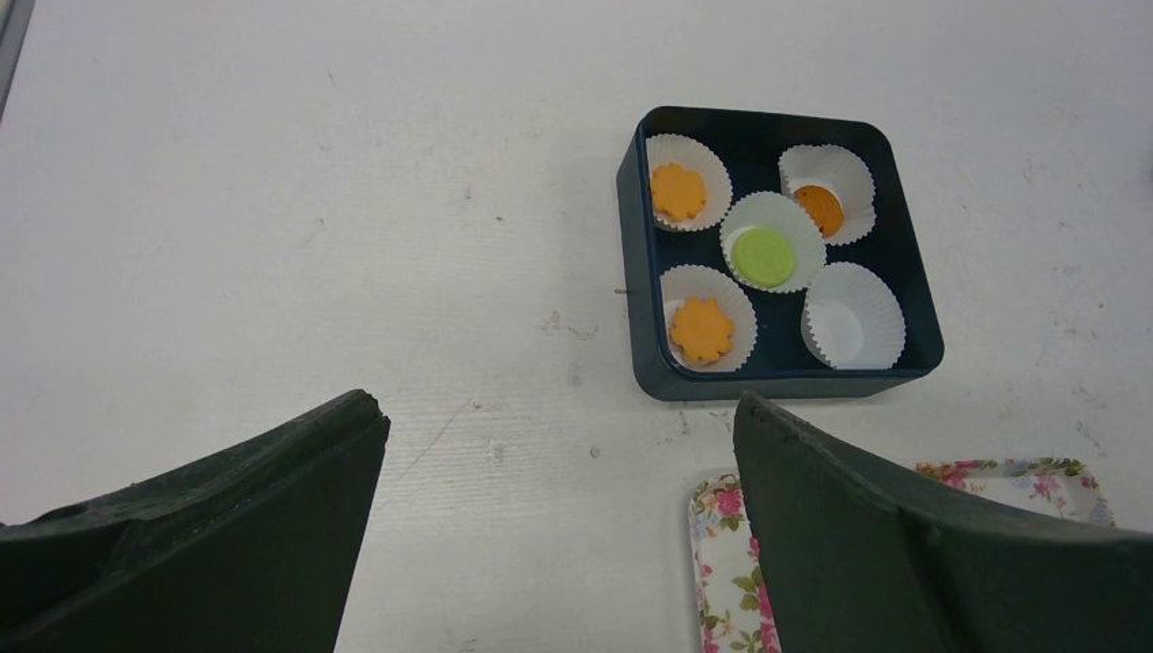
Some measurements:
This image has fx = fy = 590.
If the green round were tagged 'small' and the dark blue box at 747,136 tagged 'large', would the tags be wrong? Answer: No
If the robot grabbed at the view's centre and missed the tray at 1046,486, which way should the next attempt move, right or left? Answer: Right
False or true: the dark blue box at 747,136 is not larger than the green round in real life? Answer: False
